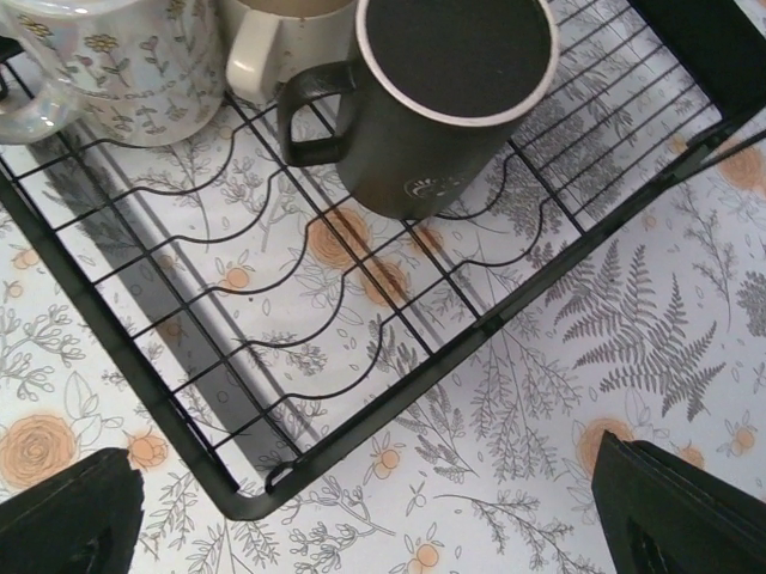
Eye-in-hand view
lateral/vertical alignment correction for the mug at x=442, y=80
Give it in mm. Right 22 mm, then up 61 mm
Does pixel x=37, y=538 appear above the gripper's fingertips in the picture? No
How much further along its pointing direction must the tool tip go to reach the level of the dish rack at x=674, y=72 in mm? About 333 mm
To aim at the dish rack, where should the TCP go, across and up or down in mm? Right 209 mm, then up 57 mm
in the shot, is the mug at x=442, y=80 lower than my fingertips No
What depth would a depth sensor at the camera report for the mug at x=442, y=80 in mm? About 194 mm
